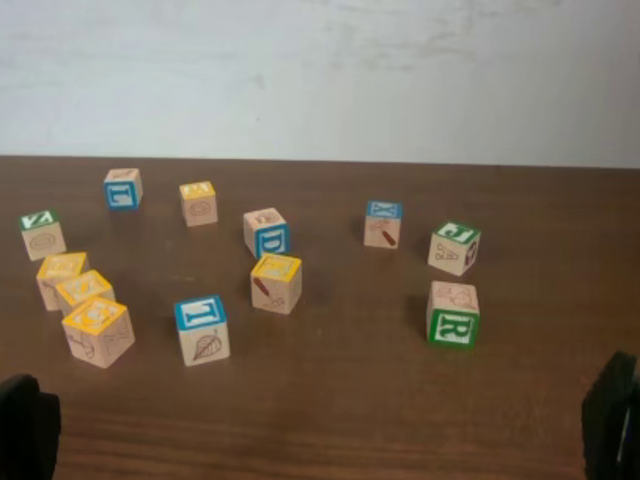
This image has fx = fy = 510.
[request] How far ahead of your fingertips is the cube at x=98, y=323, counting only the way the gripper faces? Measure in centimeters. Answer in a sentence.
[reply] The cube at x=98, y=323 lies ahead of the gripper tips, along the gripper axis, by 19.8 cm.
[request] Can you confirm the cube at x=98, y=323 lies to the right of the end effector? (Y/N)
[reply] N.
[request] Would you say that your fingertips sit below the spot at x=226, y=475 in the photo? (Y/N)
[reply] N.
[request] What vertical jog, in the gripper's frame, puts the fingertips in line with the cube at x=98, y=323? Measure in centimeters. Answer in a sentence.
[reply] The TCP, moving up or down in the gripper's frame to center on the cube at x=98, y=323, needs to go 12.5 cm down.
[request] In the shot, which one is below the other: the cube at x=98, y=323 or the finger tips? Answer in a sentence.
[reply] In the shot, the finger tips are below the cube at x=98, y=323.
